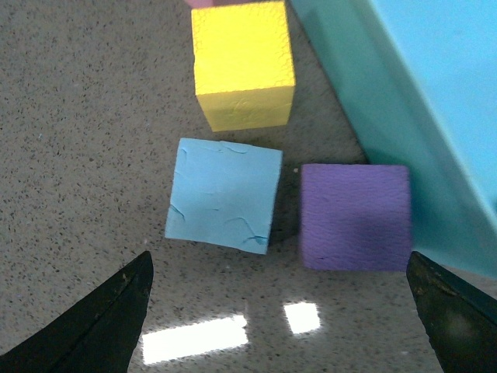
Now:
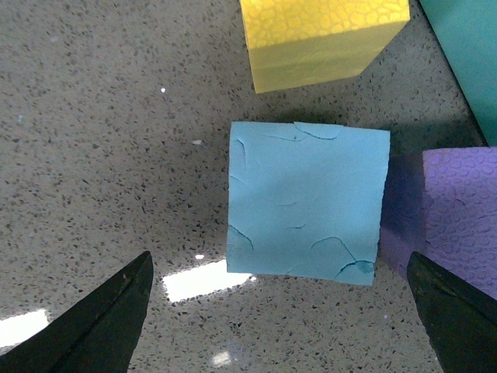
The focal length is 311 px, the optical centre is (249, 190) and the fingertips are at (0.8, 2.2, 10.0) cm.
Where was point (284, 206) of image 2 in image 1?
[208, 194]
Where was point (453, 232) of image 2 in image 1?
[320, 219]
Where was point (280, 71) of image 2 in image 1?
[224, 114]
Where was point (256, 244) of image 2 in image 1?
[187, 218]
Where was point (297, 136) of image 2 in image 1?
[221, 149]
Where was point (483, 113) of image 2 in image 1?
[370, 155]
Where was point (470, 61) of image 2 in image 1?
[358, 119]
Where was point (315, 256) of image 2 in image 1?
[227, 230]
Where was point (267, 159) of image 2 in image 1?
[200, 162]
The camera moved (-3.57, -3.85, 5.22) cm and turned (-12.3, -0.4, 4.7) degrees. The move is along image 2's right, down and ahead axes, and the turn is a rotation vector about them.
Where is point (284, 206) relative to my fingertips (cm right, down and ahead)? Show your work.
In image 1: (208, 194)
Lens distortion: small
With the camera's turn undone = (208, 194) rotated by (12.3, 0.4, -4.7) degrees = (207, 130)
Parallax in x = 207 - 284 = -77 px
Pixels from centre = 207 - 249 = -42 px
Depth = (focal length · move right - pixels from centre · move ahead) / parallax = (311 · (-3.57) - (-42) · 5.22) / (-77) = (-1110.27 - (-219.24)) / (-77) = -891.03 / (-77) = 11.6 cm
Right of the camera = (x - centre x) · depth / focal length = (284 - 249) · 11.6 / 311 = 1.3 cm
Down from the camera = (y - centre y) · depth / focal length = (206 - 190) · 11.6 / 311 = 0.6 cm
From the fingertips = (right, down, depth) - fingertips = (1.3, 0.6, 11.6) - (0.8, 2.2, 10.0) = (0.5, -1.6, 1.6) cm
Between the fingers? no
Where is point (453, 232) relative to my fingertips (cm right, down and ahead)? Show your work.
In image 1: (320, 219)
Lens distortion: small
With the camera's turn undone = (320, 219) rotated by (12.3, 0.4, -4.7) degrees = (322, 146)
Parallax in x = 322 - 453 = -131 px
Pixels from centre = 322 - 249 = 73 px
Depth = (focal length · move right - pixels from centre · move ahead) / parallax = (311 · (-3.57) - 73 · 5.22) / (-131) = (-1110.27 - 381.06) / (-131) = -1491.33 / (-131) = 11.4 cm
Right of the camera = (x - centre x) · depth / focal length = (453 - 249) · 11.4 / 311 = 7.5 cm
Down from the camera = (y - centre y) · depth / focal length = (232 - 190) · 11.4 / 311 = 1.5 cm
From the fingertips = (right, down, depth) - fingertips = (7.5, 1.5, 11.4) - (0.8, 2.2, 10.0) = (6.7, -0.7, 1.4) cm
Between the fingers? no
